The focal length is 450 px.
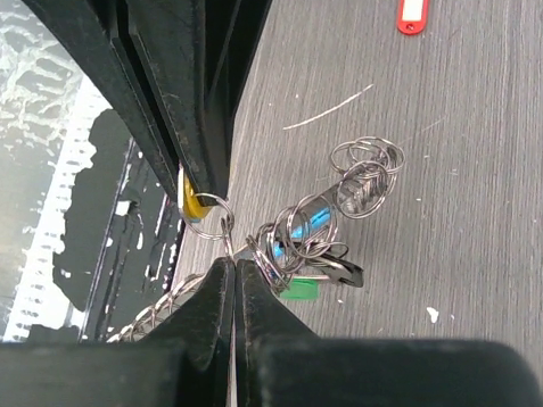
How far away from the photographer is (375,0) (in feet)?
1.283

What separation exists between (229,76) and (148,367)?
4.82 inches

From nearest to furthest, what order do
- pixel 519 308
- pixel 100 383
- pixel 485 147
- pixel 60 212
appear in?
pixel 100 383
pixel 519 308
pixel 485 147
pixel 60 212

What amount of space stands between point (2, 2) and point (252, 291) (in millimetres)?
491

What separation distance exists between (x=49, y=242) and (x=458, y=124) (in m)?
0.342

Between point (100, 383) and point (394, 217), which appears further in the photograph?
point (394, 217)

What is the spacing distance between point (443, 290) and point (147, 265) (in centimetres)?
22.1

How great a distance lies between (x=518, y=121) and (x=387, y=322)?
0.180 metres

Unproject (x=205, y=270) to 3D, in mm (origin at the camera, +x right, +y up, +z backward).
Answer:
(-51, -52, -342)

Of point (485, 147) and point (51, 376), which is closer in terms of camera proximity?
point (51, 376)

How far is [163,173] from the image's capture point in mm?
135

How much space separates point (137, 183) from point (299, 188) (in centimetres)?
13.6

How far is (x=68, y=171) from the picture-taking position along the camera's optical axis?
380 mm

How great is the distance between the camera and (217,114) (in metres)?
0.134

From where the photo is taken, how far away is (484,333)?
306 mm

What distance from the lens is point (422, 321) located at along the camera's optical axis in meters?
0.313

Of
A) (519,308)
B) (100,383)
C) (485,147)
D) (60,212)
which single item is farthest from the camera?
(60,212)

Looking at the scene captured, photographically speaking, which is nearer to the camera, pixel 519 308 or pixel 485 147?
pixel 519 308

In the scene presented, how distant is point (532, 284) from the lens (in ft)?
1.021

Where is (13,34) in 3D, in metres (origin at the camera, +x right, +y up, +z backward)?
(-0.259, 0.169, -0.432)

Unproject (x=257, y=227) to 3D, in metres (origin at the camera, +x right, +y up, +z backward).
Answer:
(-0.011, -0.019, -0.346)

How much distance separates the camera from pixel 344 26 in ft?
1.273

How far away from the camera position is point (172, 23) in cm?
9.4
